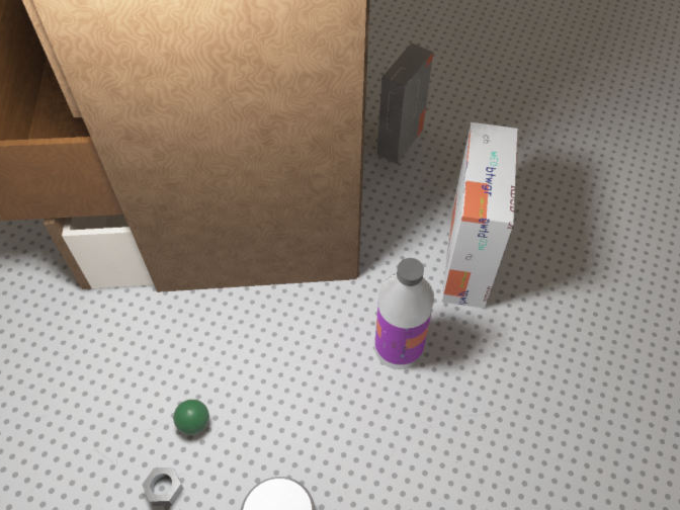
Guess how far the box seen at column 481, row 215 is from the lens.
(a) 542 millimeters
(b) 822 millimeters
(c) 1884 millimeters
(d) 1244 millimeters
b
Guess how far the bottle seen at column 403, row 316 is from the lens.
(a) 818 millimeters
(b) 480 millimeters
a
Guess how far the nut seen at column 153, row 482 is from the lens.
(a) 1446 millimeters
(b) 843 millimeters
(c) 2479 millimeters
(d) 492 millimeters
b
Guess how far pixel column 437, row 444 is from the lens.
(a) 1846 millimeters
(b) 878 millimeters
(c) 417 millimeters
b
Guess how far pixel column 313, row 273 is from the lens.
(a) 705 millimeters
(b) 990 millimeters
b
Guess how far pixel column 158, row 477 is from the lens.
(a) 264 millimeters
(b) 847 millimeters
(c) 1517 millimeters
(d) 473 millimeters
b
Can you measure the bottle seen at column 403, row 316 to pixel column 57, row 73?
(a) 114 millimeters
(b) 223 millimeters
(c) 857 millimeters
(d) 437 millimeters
d
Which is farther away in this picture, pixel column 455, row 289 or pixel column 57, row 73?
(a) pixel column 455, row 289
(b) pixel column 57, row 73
a
